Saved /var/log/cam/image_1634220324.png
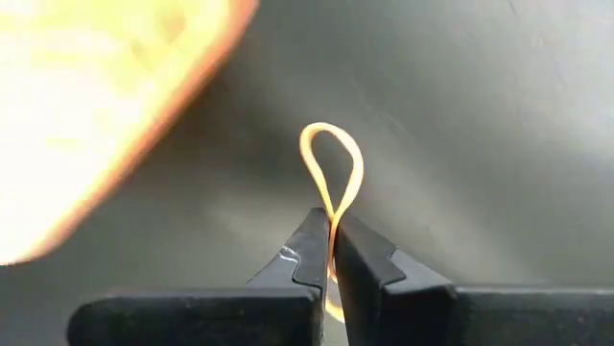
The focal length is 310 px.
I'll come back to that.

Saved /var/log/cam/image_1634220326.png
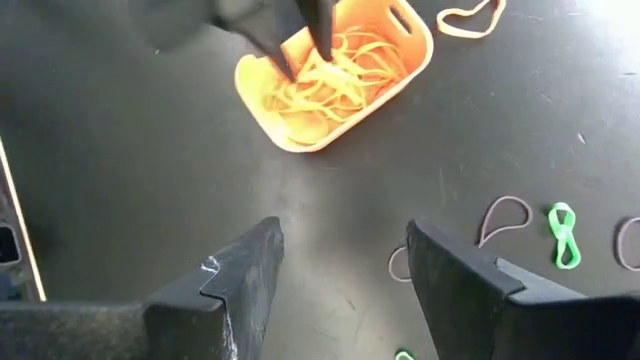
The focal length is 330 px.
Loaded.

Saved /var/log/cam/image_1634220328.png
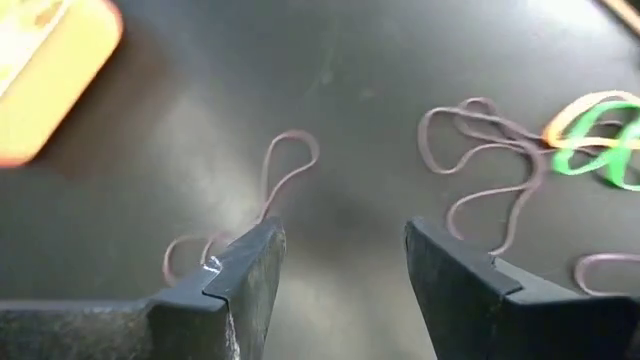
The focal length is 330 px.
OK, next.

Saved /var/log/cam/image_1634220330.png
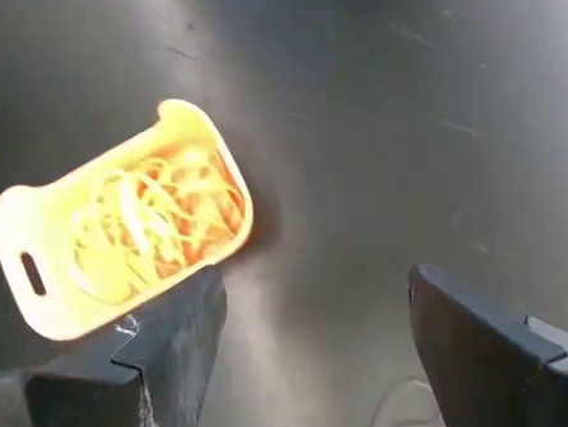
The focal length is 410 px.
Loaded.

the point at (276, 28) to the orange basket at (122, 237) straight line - 20.1 cm
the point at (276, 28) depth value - 32.7 cm
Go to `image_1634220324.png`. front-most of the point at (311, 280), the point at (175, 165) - The point at (311, 280)
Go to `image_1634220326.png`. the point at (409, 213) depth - 31.2 cm
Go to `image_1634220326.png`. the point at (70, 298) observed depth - 34.1 cm
